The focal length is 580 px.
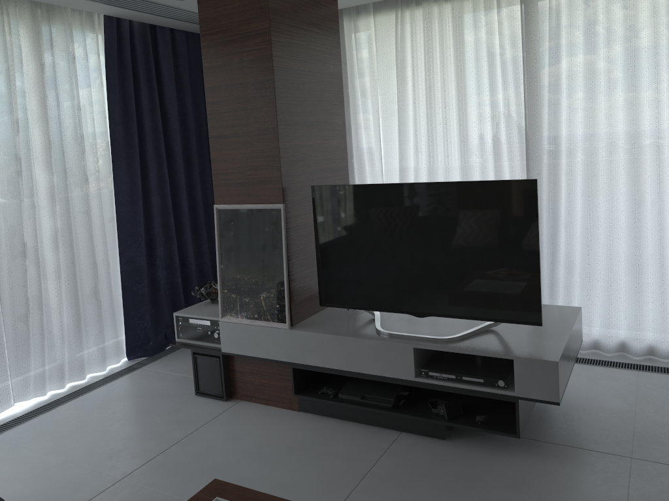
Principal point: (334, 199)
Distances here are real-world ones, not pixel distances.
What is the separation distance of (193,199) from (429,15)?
8.03 ft

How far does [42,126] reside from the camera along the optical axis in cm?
375

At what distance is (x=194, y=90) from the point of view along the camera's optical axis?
197 inches

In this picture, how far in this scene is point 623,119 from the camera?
12.1 ft

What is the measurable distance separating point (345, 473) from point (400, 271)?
1.02m

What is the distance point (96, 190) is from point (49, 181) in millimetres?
396

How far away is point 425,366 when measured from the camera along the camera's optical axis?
113 inches

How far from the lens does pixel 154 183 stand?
15.0 ft

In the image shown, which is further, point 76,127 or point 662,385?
point 76,127

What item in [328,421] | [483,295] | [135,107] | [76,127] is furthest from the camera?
[135,107]

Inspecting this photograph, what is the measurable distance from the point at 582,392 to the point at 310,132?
2184mm

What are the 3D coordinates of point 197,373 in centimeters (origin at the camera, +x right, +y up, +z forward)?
(-86, -109, 361)

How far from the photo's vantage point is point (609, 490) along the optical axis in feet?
7.88

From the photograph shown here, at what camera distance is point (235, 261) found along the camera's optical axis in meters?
3.39

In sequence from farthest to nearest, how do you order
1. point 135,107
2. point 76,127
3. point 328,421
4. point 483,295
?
point 135,107, point 76,127, point 328,421, point 483,295

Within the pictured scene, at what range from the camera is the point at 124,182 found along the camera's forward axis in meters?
4.33

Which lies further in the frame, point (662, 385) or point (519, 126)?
point (519, 126)

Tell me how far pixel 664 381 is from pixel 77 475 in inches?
128

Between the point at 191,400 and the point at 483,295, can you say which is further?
the point at 191,400

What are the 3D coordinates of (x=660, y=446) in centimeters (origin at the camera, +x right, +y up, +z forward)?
(153, -116, 271)

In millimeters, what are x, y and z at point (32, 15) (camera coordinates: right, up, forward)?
(-1932, 1173, 3691)

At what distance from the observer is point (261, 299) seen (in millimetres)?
3311

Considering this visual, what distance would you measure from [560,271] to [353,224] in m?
1.69
